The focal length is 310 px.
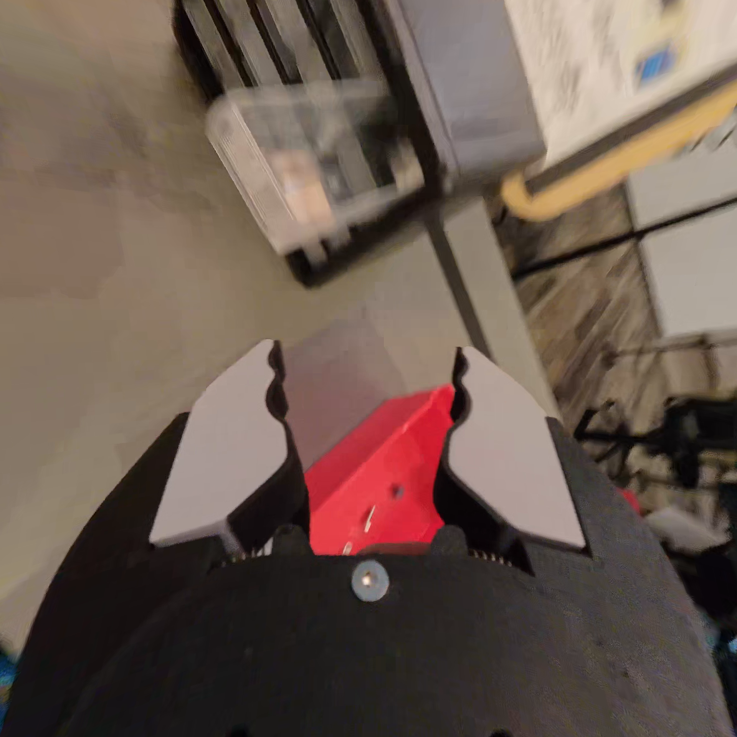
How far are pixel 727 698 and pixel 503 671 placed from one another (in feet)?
12.846

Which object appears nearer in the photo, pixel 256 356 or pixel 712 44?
pixel 256 356

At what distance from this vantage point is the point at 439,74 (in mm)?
181

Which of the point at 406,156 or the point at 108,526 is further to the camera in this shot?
the point at 406,156

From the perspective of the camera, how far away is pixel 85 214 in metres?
0.250

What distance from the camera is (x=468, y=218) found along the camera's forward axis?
55.6 cm

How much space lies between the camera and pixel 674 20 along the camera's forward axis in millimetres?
277

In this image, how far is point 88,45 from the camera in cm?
25.9

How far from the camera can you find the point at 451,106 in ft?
0.608

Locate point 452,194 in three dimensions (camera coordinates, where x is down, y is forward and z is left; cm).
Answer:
(-10.9, 19.3, -5.3)

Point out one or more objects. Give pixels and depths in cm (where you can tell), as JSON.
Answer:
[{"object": "pulled-out clear drawer", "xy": [303, 167]}, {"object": "cabinet", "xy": [255, 48], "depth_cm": 23.8}, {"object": "bolt", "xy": [370, 522], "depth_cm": 38.0}, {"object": "red box", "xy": [379, 458]}, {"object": "nut", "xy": [395, 491], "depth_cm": 39.9}]

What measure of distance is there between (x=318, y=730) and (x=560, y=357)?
2.645 metres

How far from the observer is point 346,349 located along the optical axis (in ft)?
1.260

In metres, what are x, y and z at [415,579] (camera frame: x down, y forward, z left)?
(0.034, 0.050, -0.007)

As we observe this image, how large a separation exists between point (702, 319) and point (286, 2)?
199.98 inches

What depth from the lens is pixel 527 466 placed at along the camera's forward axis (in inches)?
2.88

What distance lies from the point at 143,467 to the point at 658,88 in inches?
19.25

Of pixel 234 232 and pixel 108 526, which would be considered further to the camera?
pixel 234 232
